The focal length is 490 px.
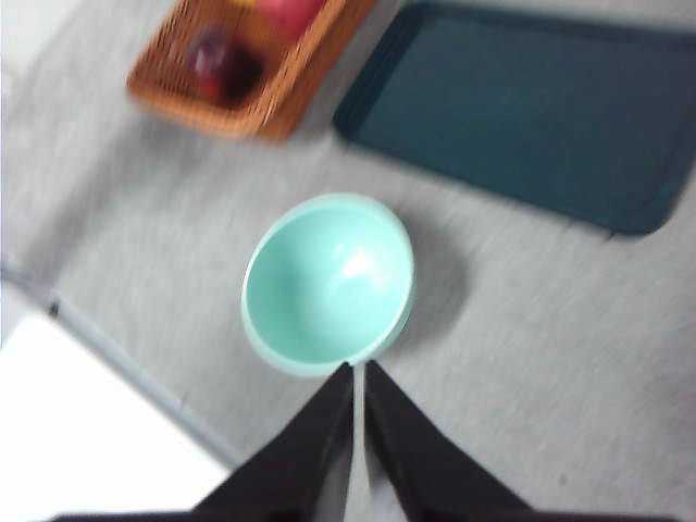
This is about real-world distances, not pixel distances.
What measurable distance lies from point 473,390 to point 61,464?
34.4 centimetres

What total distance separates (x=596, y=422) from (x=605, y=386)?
21 mm

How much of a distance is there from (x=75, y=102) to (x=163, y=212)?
251mm

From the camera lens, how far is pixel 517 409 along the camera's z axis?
0.965 feet

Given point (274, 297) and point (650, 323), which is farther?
point (274, 297)

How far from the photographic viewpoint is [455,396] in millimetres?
310

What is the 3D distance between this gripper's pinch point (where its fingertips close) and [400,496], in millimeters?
49

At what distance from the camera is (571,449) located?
276mm

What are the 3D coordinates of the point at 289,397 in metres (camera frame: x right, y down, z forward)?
(-0.048, 0.100, 0.354)

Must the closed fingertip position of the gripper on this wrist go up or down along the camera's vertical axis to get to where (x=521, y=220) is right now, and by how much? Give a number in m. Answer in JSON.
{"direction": "up", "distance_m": 0.057}

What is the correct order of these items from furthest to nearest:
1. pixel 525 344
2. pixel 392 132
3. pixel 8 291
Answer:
pixel 8 291 → pixel 392 132 → pixel 525 344

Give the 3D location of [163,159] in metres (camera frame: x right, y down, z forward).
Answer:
(-0.196, -0.102, 0.500)

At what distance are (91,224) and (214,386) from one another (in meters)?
0.244

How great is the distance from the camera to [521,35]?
1.276ft

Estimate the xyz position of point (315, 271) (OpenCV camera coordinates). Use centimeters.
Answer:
(-3.1, 0.9, 37.0)

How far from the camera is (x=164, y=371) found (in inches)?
15.84

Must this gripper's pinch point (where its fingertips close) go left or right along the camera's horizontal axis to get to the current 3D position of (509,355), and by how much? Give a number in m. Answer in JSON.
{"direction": "right", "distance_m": 0.094}

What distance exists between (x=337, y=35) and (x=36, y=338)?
1.317 feet

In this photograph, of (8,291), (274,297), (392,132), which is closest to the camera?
(274,297)

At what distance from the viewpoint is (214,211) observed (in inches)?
17.60

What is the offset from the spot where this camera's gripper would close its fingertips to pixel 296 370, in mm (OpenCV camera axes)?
(-40, 42, 194)

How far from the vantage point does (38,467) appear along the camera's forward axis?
16.33 inches

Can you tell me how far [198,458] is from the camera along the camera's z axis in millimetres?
362

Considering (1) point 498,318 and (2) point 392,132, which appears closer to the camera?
(1) point 498,318

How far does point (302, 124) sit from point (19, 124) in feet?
1.410

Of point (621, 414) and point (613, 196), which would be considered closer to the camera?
point (621, 414)

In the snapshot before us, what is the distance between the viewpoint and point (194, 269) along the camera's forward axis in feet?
1.414
